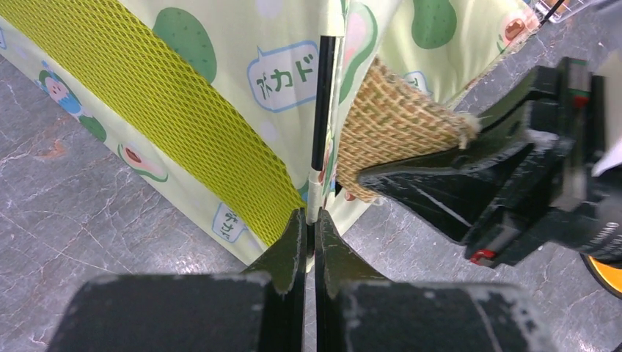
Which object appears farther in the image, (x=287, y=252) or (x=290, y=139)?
(x=290, y=139)

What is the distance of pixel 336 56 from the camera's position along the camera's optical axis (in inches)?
4.03

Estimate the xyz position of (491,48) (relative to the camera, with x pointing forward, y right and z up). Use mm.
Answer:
(236, 132, 97)

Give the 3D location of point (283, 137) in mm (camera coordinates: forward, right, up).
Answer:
(144, -15, 18)

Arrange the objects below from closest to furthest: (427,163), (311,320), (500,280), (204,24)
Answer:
1. (311,320)
2. (204,24)
3. (427,163)
4. (500,280)

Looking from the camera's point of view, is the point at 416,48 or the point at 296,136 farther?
the point at 416,48

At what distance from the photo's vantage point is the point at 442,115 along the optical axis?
15.8 cm

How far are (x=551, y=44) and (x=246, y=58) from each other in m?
0.43

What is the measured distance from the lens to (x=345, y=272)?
7.7 cm

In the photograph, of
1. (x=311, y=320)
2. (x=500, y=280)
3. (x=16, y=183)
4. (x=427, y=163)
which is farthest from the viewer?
(x=500, y=280)

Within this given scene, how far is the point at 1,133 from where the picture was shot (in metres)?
0.23

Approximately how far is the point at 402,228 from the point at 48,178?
0.30 metres

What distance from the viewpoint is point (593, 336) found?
0.36 metres

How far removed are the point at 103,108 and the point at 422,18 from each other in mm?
246

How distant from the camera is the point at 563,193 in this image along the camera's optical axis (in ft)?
0.39

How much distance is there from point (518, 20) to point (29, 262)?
393 mm

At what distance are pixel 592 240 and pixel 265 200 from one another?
15.8cm

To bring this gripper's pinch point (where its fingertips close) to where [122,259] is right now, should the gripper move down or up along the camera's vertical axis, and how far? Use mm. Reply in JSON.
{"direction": "down", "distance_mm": 46}

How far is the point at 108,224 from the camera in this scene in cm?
24.3

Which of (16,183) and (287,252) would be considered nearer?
(287,252)

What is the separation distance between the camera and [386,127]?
6.85 inches

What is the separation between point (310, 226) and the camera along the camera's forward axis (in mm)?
124

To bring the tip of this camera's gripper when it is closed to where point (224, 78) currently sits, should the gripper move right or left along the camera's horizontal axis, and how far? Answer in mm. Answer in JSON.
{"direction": "left", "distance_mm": 40}

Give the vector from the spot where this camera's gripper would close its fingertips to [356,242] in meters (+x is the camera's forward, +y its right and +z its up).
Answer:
(0.145, 0.039, -0.042)

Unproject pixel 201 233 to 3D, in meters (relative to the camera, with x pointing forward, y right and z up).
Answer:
(0.260, -0.094, -0.047)

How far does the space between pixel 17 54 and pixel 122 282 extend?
28.8 cm

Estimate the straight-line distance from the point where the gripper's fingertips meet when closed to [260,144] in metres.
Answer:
0.04
